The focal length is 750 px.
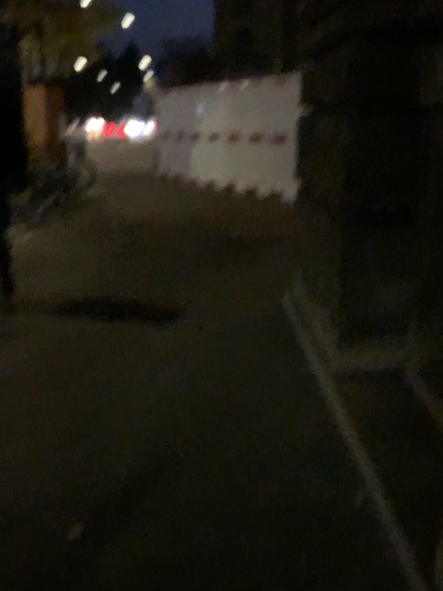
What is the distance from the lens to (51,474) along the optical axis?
9.75ft

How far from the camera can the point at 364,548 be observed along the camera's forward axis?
2404 mm

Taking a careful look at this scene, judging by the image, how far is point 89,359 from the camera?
14.3 feet

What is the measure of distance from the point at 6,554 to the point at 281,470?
1052 millimetres

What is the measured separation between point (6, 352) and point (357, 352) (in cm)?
211

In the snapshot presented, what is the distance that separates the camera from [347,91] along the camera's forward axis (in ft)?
11.5

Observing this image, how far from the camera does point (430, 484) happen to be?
2.62m

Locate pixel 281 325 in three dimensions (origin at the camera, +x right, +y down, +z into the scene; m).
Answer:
(0.39, 0.19, 4.89)

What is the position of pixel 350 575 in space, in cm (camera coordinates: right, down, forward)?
(39, 84, 227)

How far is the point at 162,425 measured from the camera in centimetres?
341

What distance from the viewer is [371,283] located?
3.66 meters

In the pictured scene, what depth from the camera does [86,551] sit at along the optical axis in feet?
8.00

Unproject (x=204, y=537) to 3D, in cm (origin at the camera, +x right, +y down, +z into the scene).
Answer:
(-5, 79, 251)

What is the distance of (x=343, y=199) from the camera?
11.8ft
